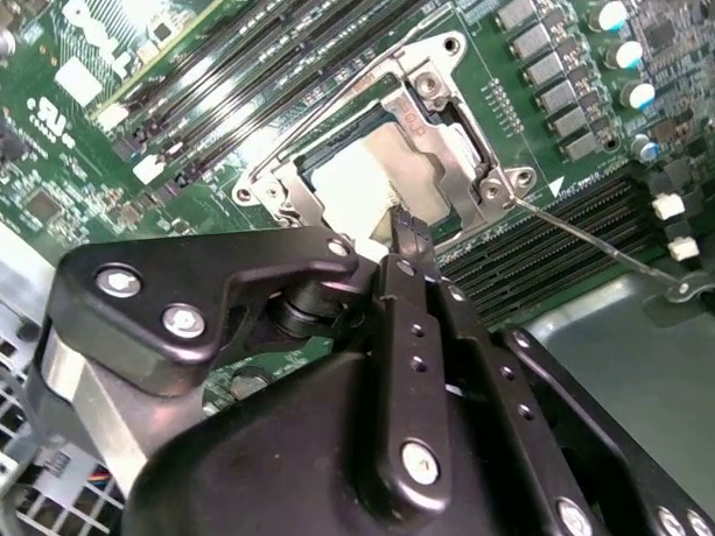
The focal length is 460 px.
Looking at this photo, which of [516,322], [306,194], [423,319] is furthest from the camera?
[516,322]

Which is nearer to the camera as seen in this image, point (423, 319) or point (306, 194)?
point (423, 319)

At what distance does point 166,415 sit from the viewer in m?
0.07

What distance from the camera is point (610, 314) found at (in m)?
0.19

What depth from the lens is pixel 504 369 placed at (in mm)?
96

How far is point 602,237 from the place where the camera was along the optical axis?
18.3cm

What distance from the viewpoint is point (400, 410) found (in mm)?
71

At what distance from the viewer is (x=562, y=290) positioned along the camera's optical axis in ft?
0.66

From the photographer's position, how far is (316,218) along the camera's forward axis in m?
0.18

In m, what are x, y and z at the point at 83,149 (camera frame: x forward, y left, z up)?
(0.178, 0.106, 0.046)

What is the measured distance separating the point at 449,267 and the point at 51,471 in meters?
0.21

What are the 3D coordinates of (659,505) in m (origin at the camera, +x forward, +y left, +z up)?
(0.081, -0.054, -0.042)

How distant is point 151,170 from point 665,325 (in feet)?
0.65

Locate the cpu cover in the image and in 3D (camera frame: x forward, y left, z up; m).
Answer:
(454, 120), at (0.166, -0.035, 0.053)

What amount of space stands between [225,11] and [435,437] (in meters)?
0.15

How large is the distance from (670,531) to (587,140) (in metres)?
0.13

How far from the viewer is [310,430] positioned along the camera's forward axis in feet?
0.23
